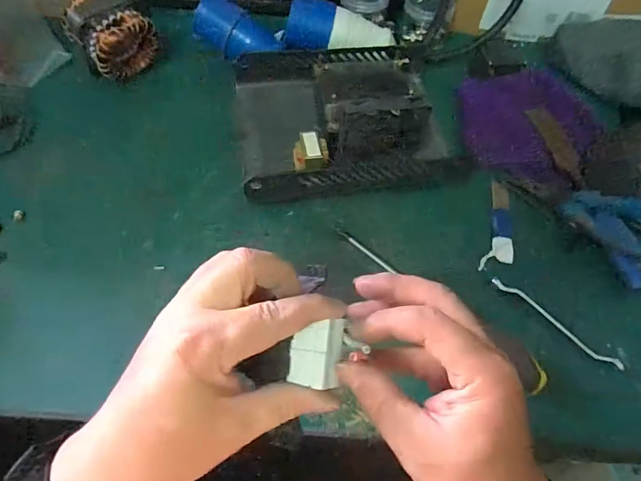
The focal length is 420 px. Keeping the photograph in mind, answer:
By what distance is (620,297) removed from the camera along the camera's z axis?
0.382 meters

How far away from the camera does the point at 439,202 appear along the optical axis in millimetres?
430

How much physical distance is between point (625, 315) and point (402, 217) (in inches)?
8.52

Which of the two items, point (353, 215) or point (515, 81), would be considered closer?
point (353, 215)

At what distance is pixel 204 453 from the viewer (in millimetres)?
191

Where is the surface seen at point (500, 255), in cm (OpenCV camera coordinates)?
(17.4, 1.5, 40.8)

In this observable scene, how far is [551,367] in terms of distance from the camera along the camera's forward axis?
35.8 centimetres

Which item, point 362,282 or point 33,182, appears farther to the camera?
point 33,182

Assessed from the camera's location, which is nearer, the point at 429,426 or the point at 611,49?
the point at 429,426

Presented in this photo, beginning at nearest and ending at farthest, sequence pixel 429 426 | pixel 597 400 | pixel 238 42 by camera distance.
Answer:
pixel 429 426 < pixel 597 400 < pixel 238 42

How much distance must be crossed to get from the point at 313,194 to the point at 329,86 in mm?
140

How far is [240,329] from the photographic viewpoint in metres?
0.187

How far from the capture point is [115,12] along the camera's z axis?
0.471 metres

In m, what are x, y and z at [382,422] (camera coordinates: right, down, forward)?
(0.029, 0.087, 0.201)

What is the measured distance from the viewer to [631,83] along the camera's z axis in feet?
1.726

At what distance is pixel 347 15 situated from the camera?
0.520 m

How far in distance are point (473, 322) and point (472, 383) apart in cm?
4.0

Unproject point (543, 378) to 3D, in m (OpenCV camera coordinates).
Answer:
(0.170, 0.106, 0.322)

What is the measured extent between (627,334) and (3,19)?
30.36 inches

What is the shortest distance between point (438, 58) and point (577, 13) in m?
0.206

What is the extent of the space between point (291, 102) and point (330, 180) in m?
0.117

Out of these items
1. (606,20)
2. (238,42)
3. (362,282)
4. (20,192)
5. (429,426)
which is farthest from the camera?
(606,20)

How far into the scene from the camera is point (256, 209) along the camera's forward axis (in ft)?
1.334
